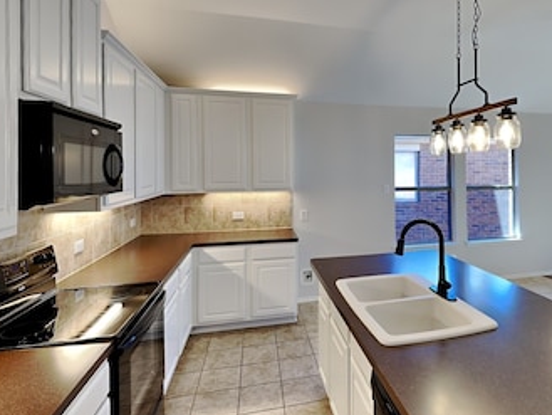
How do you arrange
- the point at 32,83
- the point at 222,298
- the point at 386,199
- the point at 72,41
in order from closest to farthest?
the point at 32,83, the point at 72,41, the point at 222,298, the point at 386,199

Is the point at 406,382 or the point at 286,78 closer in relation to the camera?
the point at 406,382

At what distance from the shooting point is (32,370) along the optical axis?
1.41 meters

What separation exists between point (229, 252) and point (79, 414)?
7.51 ft

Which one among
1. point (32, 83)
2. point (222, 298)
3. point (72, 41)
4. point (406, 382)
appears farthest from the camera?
point (222, 298)

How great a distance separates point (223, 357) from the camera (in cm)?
330

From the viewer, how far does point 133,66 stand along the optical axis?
9.44ft

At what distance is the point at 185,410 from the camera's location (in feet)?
8.60

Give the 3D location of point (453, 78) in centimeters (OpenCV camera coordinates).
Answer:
(211, -152, 396)

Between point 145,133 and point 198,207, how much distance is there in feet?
4.07

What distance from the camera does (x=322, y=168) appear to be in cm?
446

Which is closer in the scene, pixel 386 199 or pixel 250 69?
pixel 250 69

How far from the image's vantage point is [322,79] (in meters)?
3.96

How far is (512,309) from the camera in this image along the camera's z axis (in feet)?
4.90

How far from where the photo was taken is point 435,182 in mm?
4744

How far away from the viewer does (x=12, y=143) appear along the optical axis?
1496 mm

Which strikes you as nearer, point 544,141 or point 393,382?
point 393,382

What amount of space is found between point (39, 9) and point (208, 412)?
7.65ft

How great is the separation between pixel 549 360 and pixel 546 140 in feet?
16.4

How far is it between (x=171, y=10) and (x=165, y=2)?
0.38ft

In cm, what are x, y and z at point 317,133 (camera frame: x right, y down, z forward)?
(57, -90, 444)

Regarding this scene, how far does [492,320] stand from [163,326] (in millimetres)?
1880

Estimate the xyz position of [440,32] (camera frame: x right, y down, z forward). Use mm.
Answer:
(1575, -1649, 3194)
